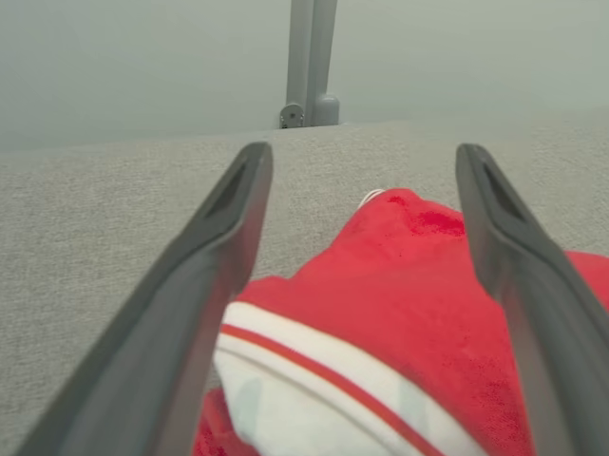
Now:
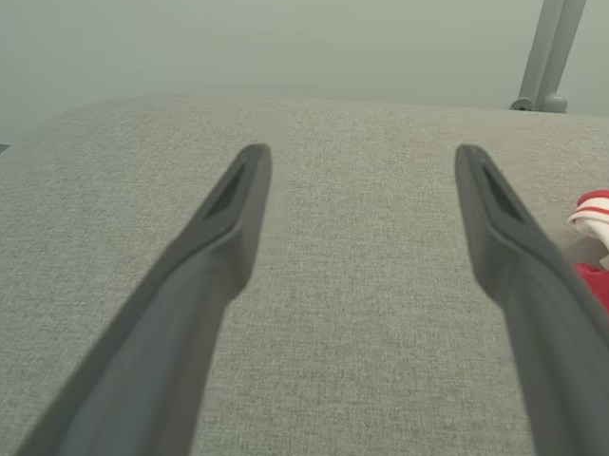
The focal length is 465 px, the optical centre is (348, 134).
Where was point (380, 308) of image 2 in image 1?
out of view
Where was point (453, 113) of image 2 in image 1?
[148, 153]
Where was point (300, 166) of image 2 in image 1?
out of view
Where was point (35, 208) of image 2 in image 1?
out of view
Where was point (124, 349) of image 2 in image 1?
on the gripper
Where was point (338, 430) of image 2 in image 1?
out of view
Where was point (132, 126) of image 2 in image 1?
out of view
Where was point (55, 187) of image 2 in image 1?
out of view
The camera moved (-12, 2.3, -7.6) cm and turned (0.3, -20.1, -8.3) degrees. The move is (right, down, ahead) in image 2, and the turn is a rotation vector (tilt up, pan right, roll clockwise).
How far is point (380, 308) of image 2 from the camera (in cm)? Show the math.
Match in image 1: out of view, so can't triangulate
Depth ≈ 24.2 cm
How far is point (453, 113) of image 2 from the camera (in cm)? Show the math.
Match in image 1: (148, 153)
Lens distortion: small
Corrected for the turn = (148, 153) rotated by (-0.3, 20.1, 8.3) degrees = (321, 138)
Disparity in x = 321 - 453 = -132 px
Pixels from centre = 321 - 348 = -27 px
Depth = (focal length * move right - pixels from centre * move ahead) / disparity = (465 * (-12) - (-27) * (-7.6)) / (-132) = (-5580 - 205.2) / (-132) = -5785.2 / (-132) = 43.8 cm
